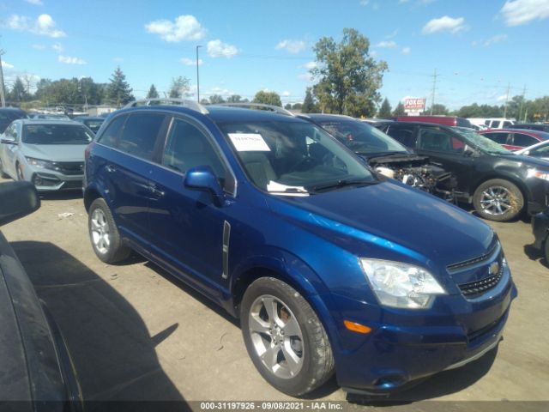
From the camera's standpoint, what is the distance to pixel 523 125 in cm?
2069

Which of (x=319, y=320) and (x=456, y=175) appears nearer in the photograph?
(x=319, y=320)

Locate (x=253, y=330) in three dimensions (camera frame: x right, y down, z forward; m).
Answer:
(-0.15, 0.88, 2.90)

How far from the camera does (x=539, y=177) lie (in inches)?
279

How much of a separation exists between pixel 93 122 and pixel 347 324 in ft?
61.2

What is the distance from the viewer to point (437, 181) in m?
6.61

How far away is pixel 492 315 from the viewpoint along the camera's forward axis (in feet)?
8.26

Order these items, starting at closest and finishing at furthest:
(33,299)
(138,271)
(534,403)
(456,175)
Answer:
(33,299) < (534,403) < (138,271) < (456,175)

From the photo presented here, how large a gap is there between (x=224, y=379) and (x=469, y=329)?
165cm

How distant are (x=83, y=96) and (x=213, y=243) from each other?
2946 inches

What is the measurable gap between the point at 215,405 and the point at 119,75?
74197 mm

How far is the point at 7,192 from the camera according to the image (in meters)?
2.10

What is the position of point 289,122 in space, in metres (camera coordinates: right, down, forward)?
(0.15, -0.82, 4.04)

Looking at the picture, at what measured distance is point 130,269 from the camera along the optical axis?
15.7 ft

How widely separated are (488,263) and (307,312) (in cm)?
123

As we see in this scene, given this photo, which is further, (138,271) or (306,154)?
(138,271)

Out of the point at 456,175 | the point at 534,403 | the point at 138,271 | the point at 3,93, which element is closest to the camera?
the point at 534,403

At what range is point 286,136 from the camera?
3.77m

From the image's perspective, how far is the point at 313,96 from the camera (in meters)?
33.8

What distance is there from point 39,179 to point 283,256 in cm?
732

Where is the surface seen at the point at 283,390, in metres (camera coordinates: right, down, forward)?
(0.06, 1.21, 2.70)

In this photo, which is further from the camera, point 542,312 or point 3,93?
point 3,93

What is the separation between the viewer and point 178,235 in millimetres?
3506
